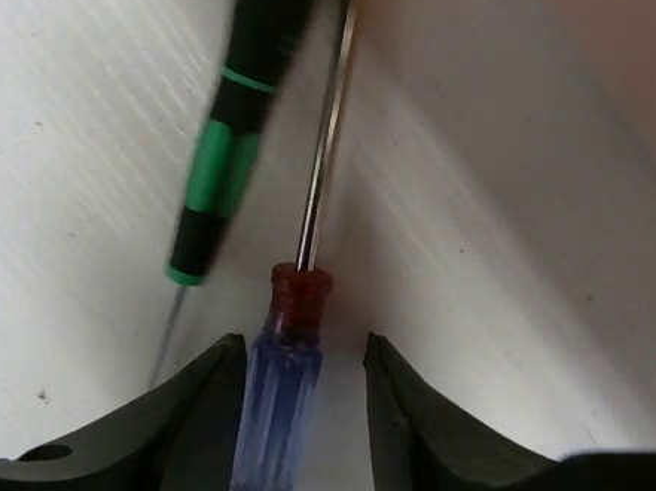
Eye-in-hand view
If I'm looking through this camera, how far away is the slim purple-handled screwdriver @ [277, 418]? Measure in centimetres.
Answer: 14.1
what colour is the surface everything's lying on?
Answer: Off-white
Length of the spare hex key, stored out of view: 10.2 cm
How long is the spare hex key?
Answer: The spare hex key is 10.2 cm long.
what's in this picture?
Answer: Two screwdrivers on a pale surface, with a dark gripper's fingers on either side of one handle.
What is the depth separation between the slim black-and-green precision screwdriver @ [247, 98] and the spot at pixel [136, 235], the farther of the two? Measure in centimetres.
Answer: 2.0
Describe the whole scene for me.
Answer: Two screwdrivers lie side by side on a pale, slightly marked surface. One has a black-and-green handle, and the other has a translucent blue-purple handle with a red collar and a long metal shaft. Dark gripper fingers reach in from the bottom, on either side of the blue-purple handle.
